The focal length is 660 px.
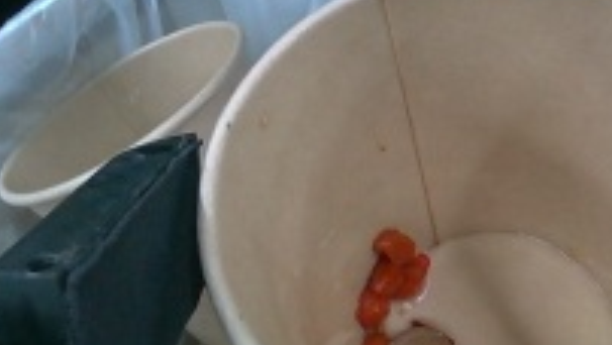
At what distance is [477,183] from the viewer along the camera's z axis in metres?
0.16

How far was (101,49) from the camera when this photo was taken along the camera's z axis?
0.691 feet

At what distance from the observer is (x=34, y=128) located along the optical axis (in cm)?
19.9

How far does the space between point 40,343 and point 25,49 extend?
0.15 meters

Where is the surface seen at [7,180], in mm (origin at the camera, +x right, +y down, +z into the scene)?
(-75, 1, 180)

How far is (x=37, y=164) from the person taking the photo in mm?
191

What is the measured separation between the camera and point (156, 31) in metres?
0.22

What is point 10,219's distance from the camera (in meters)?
0.20

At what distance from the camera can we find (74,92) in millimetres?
208

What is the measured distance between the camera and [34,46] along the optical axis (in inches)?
7.71

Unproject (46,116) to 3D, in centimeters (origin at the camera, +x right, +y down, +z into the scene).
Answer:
(-7.4, -1.7, 20.2)

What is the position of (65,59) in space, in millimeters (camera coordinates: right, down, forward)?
(-70, -34, 203)

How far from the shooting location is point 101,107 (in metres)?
0.21
